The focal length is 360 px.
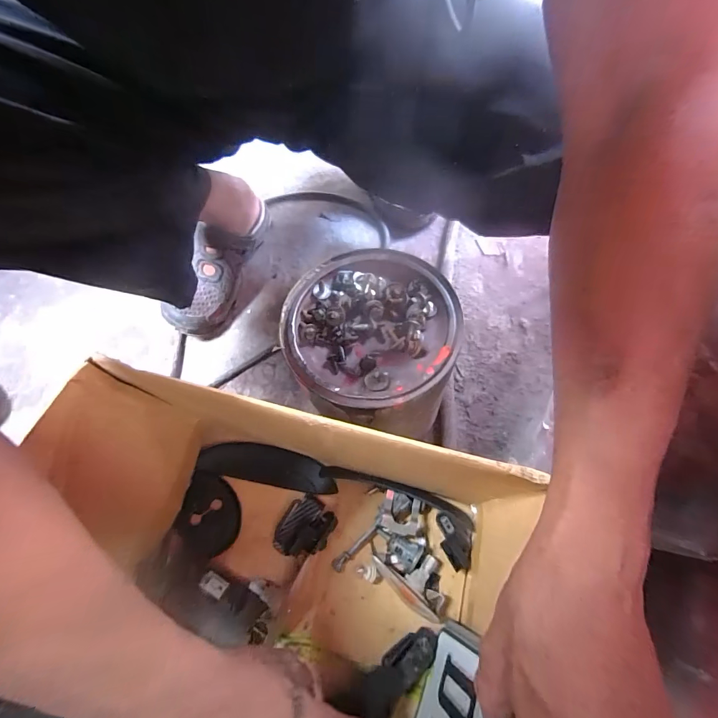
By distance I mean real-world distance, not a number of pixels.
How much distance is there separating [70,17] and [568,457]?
427mm

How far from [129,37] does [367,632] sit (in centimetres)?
56.2

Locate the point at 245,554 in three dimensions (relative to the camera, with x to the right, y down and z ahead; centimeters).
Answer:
(-11.7, 20.1, 37.2)

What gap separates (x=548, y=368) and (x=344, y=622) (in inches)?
15.36

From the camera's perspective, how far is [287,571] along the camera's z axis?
14.34 inches

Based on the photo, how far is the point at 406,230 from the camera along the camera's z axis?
0.604m

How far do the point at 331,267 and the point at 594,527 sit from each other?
288 millimetres

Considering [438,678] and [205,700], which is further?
[438,678]

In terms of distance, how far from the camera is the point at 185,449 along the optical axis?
37.0 cm

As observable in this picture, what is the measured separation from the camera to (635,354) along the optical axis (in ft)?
0.585

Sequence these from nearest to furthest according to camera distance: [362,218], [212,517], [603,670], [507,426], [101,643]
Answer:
[603,670] → [101,643] → [212,517] → [507,426] → [362,218]

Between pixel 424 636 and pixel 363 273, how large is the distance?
354 millimetres

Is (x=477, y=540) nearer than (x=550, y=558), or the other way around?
(x=550, y=558)

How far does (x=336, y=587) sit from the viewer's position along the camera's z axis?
0.376 meters

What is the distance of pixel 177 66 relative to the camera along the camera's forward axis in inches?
12.64

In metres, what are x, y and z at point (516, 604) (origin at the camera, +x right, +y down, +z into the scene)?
(0.082, 0.127, 0.188)

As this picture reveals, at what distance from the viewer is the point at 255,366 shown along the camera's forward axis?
0.531 metres

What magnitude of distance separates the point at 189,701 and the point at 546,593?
219mm

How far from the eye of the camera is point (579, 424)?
190 mm

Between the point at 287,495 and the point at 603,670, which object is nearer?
the point at 603,670

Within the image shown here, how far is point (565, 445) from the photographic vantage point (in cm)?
19.4

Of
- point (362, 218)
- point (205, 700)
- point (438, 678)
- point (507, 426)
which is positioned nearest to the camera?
point (205, 700)

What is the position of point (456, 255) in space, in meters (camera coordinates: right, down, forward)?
(0.157, -0.166, 0.582)
